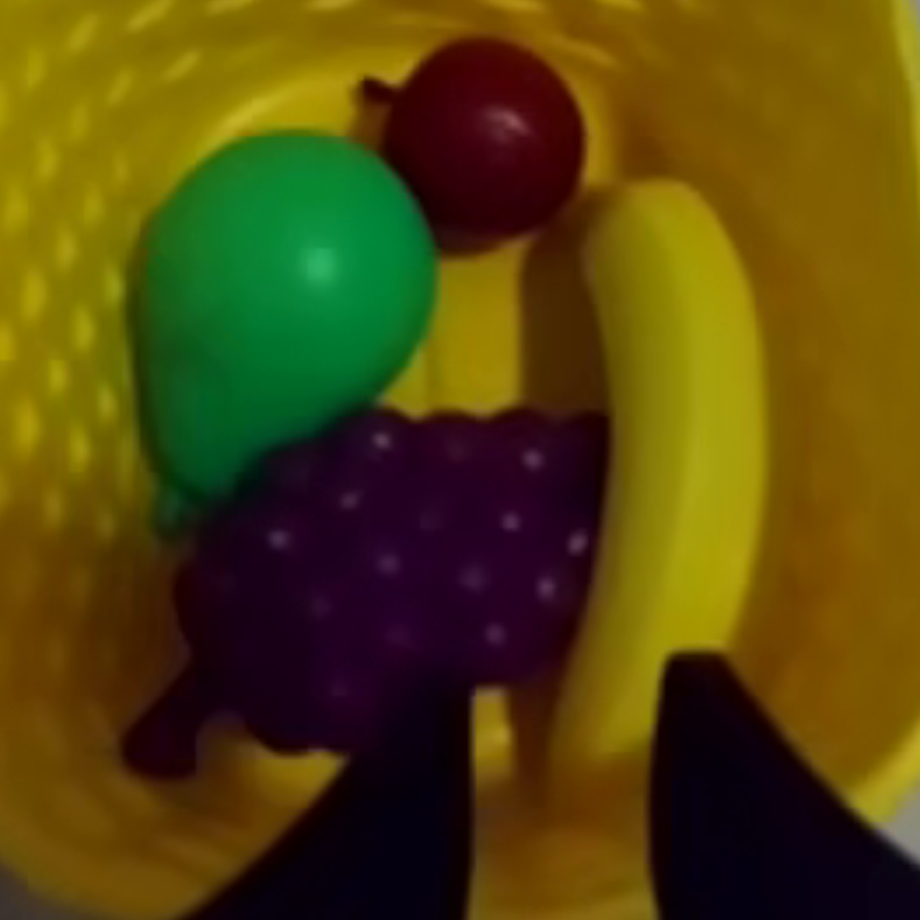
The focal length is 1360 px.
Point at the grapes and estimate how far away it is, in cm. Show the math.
Position in the image: (407, 564)
Endpoints: (178, 606), (594, 551)
Span in pixels = √((594 − 178)² + (606 − 551)²) = 420 px
Actual span ≈ 8.8 cm
Depth = focal length × actual span ÷ span in pixels = 1360 × 8.8 ÷ 420 = 28.5 cm
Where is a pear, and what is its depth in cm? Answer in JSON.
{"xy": [274, 313], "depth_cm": 29.1}
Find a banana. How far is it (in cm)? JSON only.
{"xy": [666, 477], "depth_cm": 27.7}
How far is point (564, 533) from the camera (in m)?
0.272
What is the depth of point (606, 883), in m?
0.222
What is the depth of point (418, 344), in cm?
31.4
